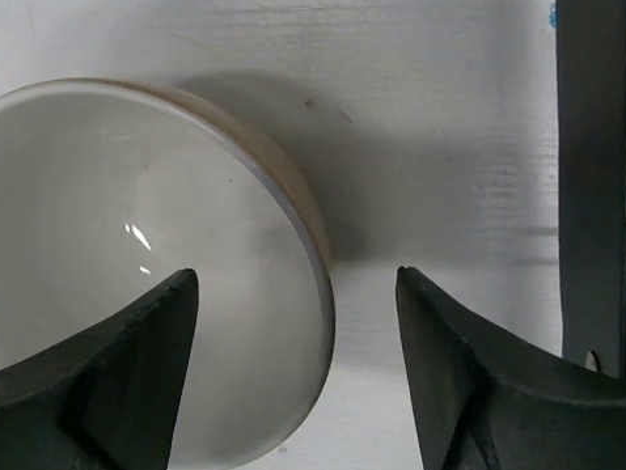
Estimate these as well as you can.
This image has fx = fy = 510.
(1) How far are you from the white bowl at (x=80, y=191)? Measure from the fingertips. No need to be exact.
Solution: Approximately 0.08 m
